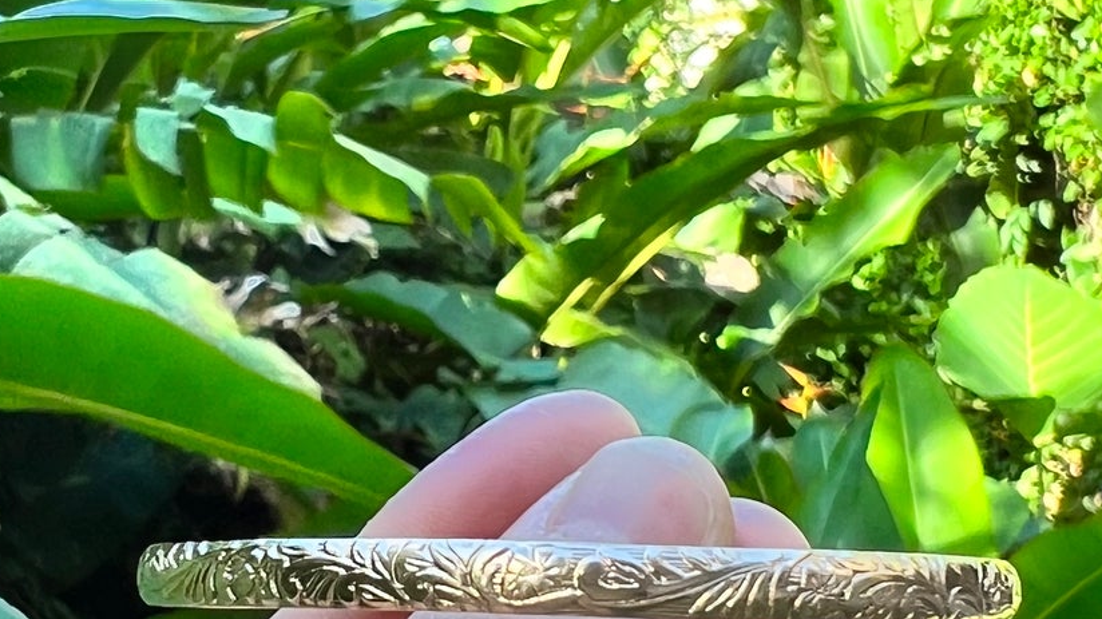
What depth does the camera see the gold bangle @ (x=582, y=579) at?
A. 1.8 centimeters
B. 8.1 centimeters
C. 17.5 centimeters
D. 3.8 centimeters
C

